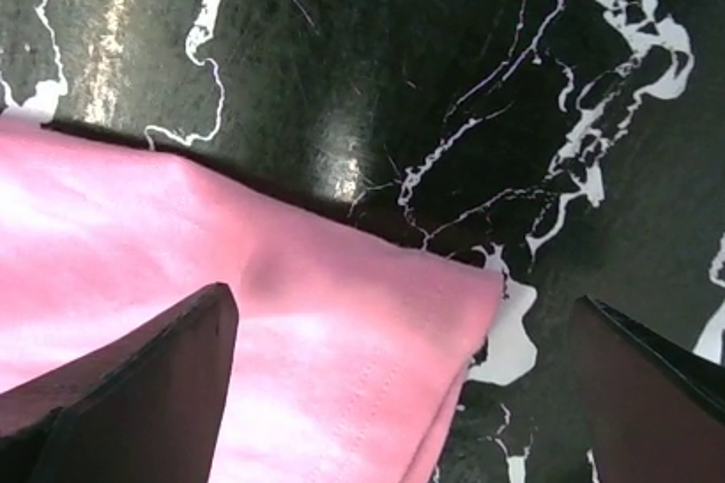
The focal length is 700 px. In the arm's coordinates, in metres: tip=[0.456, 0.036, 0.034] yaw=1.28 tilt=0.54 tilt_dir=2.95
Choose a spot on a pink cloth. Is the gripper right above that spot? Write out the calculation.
Pink cloth: pixel (0, 248)
Spot straight below the gripper: (400, 273)
Error right in the picture ≈ -0.101 m
Error up in the picture ≈ 0.004 m
Picture right, in the arm's axes = (cos(yaw), sin(yaw)) = (cos(1.28), sin(1.28)) = (0.287, 0.958)
Picture up, in the arm's axes = (-sin(yaw), cos(yaw)) = (-0.958, 0.287)
Move = error right × picture right + error up × picture up = -0.101 × (0.287, 0.958) + 0.004 × (-0.958, 0.287) = (-0.033, -0.096) m
Target = tip + move = (0.456, 0.036) + (-0.033, -0.096) = (0.423, -0.060) m
Length of the move = √((-0.033)² + (-0.096)²) = 0.102 m
Lined up (within 0.02 m)? 0.102 ≥ 0.02, so no
